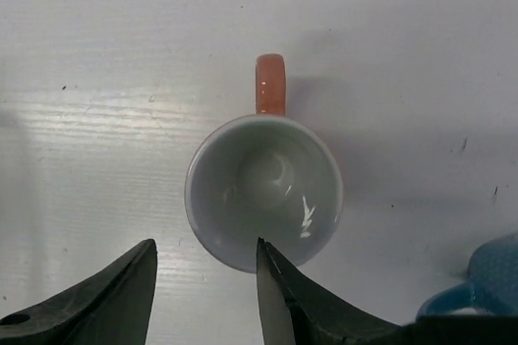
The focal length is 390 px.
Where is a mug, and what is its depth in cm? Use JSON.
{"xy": [263, 179], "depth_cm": 24.9}
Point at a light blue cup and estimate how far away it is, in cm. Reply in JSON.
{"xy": [492, 290], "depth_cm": 19.9}
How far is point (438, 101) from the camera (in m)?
0.231
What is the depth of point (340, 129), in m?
0.240
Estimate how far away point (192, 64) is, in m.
0.244
